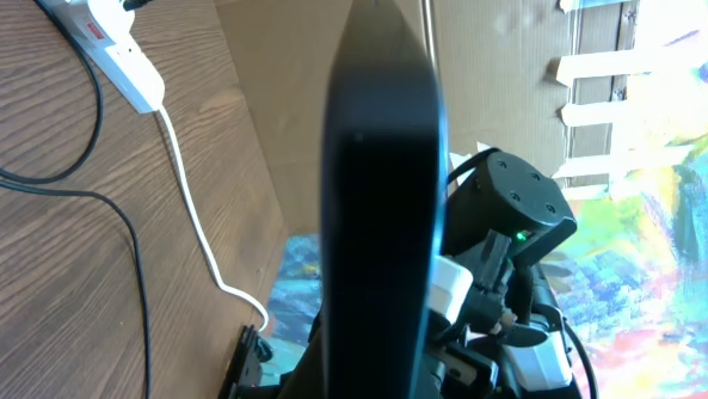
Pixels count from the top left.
**How long would a straight line from the socket located at 112,38 to the phone located at 387,170 be?**
46.2 centimetres

**Is the spot at pixel 642,394 or the cardboard wall located at 319,62 the nearer one?**
The cardboard wall located at 319,62

**Report the point-to-point distance between the spot at pixel 706,55 and the cardboard wall located at 319,62.**
84.1 centimetres

